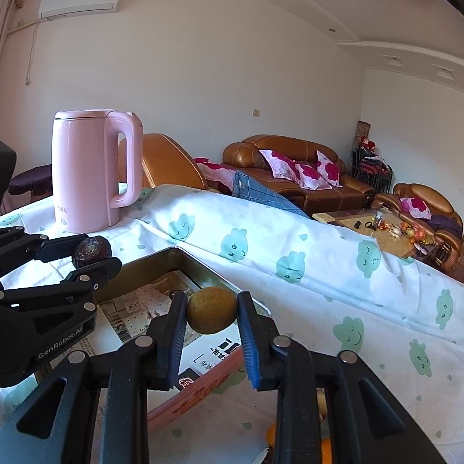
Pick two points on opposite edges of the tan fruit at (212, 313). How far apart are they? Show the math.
Actual size: about 2.5 cm
Opposite edges: (212, 286), (212, 334)
Size in the image = 334 - 286 = 48 px
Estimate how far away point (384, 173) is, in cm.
270.0
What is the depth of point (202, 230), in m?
0.366
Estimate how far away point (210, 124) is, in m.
2.198
